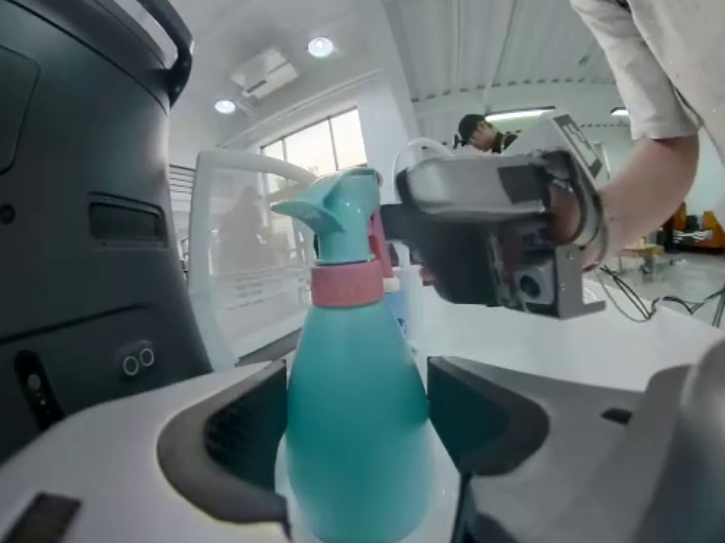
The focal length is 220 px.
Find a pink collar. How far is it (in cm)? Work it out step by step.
Location: (346, 284)
Opposite edges: (311, 288), (382, 281)
Size in the image = √((382 - 311)² + (288 - 281)²) = 71 px
Actual size ≈ 2.7 cm
Depth = focal length × actual size / size in the image = 220 × 2.7 / 71 = 8.4 cm
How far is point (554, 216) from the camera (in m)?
0.11
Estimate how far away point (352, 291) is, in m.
0.08
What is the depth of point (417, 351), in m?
0.31
